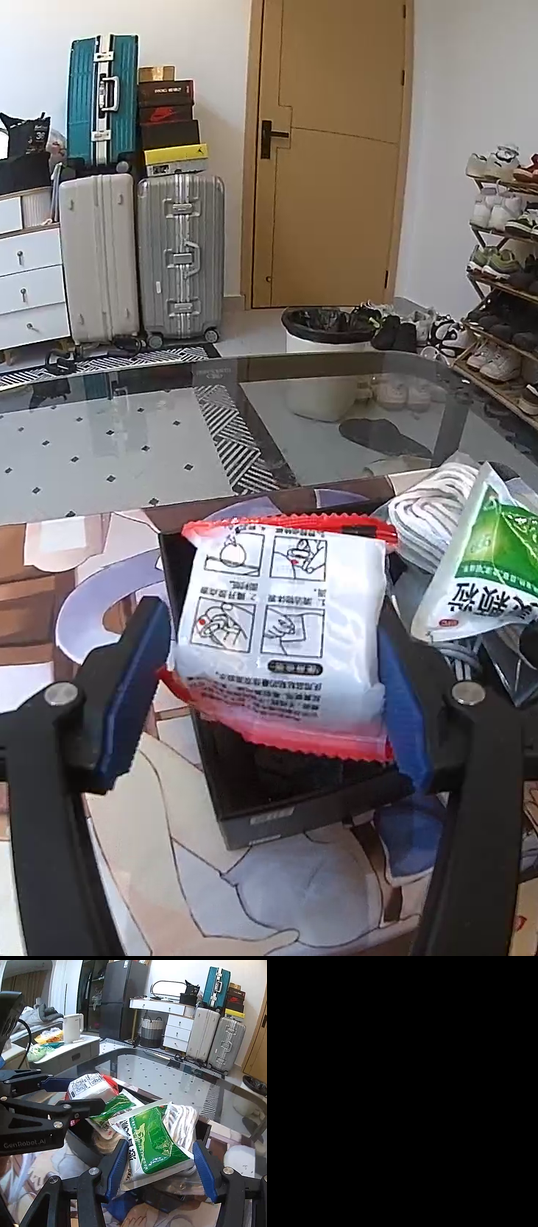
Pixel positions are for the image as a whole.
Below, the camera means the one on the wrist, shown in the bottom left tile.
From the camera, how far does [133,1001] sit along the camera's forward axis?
1949 millimetres

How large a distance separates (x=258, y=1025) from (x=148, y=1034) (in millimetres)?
1774

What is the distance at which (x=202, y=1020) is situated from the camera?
158.0cm

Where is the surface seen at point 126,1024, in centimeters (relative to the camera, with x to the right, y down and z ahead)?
(-14.8, -113.3, 218.8)

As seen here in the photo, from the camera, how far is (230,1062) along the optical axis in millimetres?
1735

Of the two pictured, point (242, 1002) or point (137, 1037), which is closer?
point (242, 1002)

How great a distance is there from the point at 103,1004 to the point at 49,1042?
5.104 ft

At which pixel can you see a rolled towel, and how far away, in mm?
(182, 1121), 159 mm

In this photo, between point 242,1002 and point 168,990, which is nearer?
point 242,1002

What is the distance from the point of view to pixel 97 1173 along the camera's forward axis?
0.236 ft

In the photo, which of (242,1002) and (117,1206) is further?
(242,1002)

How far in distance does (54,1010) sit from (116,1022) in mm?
1039

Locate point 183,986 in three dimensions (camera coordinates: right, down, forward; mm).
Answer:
(673, -1718, 1731)

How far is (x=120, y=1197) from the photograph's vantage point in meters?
0.167

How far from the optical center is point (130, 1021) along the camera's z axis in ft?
7.199

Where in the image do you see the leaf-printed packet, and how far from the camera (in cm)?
(153, 1144), 11.7 cm

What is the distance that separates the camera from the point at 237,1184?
0.159 feet

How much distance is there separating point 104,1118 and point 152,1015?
7.763 ft

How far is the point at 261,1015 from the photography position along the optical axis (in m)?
1.290
